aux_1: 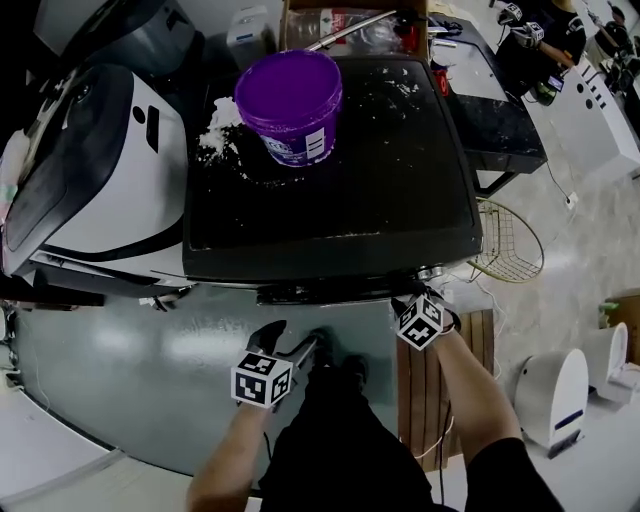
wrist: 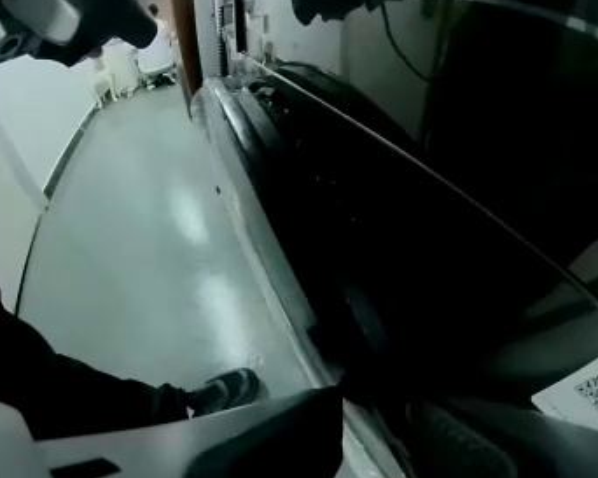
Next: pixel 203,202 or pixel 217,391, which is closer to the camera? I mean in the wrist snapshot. pixel 217,391
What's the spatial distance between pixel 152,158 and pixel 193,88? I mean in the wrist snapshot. 0.57m
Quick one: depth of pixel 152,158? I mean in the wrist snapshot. 1.79m
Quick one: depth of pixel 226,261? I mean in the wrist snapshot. 1.03m
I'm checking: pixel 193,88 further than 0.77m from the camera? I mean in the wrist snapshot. yep
